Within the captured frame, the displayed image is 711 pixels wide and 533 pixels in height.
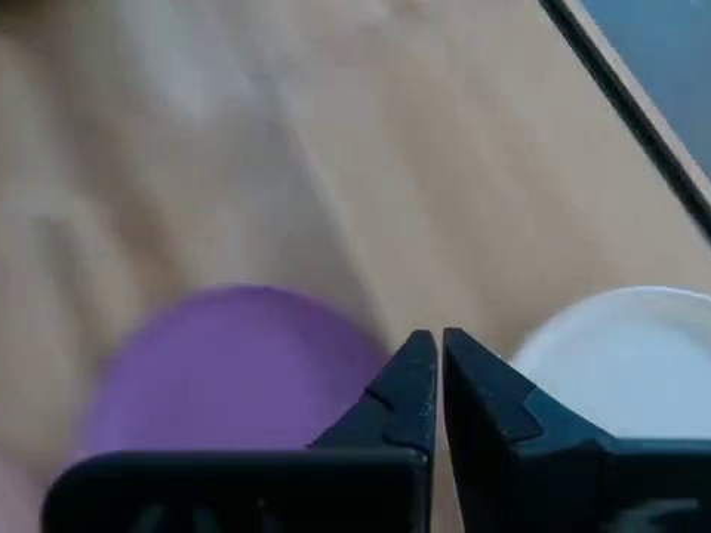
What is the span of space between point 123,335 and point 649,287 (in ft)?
1.12

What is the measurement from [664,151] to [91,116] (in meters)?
0.43

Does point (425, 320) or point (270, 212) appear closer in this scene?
point (425, 320)

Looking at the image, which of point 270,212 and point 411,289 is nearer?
point 411,289

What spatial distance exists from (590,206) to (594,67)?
4.33 inches

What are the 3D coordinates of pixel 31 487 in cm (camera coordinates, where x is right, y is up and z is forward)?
(-20.8, -14.3, 32.3)

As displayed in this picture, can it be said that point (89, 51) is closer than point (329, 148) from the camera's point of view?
No

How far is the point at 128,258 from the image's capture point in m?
0.36

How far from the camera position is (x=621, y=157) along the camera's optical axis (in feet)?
0.96

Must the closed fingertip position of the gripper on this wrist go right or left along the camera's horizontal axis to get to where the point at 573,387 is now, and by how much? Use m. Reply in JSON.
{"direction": "right", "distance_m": 0.104}

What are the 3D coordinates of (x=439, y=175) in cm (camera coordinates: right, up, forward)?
(5.3, 5.8, 30.1)

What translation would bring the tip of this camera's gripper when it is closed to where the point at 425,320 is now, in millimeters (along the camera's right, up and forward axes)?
(23, -13, 172)

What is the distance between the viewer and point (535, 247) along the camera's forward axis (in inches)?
11.12

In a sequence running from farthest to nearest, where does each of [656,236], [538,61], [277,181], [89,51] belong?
1. [89,51]
2. [277,181]
3. [538,61]
4. [656,236]

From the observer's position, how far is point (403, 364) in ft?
0.28

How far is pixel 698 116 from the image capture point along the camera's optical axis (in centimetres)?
119.2

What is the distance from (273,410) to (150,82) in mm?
278

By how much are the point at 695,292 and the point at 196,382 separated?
12.28 inches

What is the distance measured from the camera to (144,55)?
1.324 ft

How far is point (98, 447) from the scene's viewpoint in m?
0.31

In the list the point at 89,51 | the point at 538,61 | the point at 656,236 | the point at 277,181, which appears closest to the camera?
the point at 656,236

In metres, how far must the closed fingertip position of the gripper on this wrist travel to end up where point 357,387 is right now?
0.21

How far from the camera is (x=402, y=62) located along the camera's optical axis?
0.32 metres

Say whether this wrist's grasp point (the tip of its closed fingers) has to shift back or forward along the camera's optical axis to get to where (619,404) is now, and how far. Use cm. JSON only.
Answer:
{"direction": "forward", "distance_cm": 14.6}

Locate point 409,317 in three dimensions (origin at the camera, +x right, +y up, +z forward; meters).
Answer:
(0.032, -0.030, 0.282)

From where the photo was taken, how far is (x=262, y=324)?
320 millimetres

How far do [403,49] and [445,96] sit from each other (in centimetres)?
4.6
